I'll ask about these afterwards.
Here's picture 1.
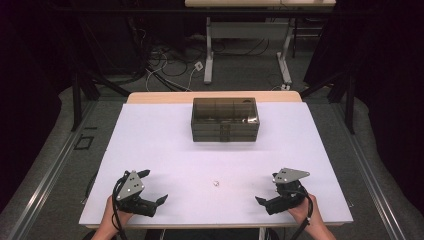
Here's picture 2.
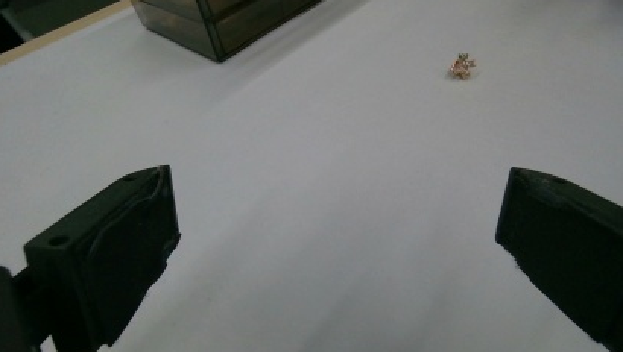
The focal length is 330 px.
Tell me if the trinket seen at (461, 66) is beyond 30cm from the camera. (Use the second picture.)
No

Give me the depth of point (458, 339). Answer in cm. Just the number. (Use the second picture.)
12.8

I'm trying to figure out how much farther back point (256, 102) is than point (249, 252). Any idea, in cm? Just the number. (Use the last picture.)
7.7

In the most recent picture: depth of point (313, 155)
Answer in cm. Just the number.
19.9

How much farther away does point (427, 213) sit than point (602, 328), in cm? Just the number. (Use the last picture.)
10.1

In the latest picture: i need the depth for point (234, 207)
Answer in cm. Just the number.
18.2

